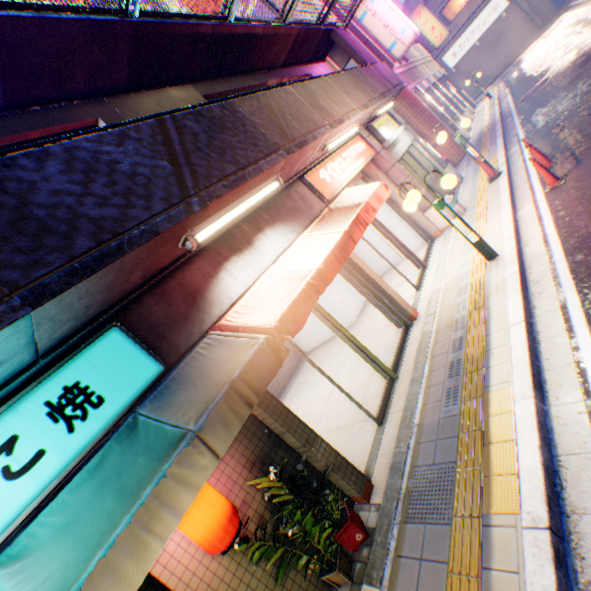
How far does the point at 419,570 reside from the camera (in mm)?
3323

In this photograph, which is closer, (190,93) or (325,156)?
(190,93)

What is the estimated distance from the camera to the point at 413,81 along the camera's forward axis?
57.7 ft

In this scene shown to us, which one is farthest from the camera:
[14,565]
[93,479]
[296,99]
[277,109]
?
[296,99]

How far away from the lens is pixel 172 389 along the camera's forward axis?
329cm

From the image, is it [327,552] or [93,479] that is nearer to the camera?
[93,479]

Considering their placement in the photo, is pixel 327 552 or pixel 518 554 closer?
pixel 518 554

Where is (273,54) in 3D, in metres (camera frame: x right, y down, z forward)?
(-0.63, -6.82, 8.75)

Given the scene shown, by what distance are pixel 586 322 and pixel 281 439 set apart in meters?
4.28

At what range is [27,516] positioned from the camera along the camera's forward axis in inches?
95.7

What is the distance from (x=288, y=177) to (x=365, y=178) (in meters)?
4.64

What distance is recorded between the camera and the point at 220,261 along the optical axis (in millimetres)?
4633

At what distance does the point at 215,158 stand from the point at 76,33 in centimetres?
267

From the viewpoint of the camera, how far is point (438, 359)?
559cm

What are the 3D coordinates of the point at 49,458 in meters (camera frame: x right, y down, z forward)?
(-2.03, 1.34, 2.63)

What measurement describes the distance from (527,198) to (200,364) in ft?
27.8

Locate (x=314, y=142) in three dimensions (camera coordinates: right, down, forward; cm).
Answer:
(35, -282, 576)

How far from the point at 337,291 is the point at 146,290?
7.79m

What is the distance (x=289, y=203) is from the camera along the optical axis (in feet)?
20.4

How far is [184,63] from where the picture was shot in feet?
20.5

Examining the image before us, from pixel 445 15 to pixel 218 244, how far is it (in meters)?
41.2

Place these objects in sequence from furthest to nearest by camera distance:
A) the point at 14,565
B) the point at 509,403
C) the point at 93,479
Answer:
1. the point at 509,403
2. the point at 93,479
3. the point at 14,565

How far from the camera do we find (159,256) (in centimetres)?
347
